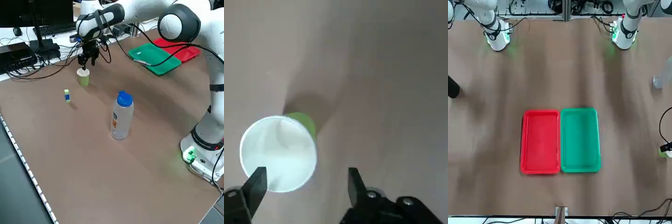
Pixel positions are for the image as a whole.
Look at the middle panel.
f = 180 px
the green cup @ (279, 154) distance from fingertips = 8.5 cm
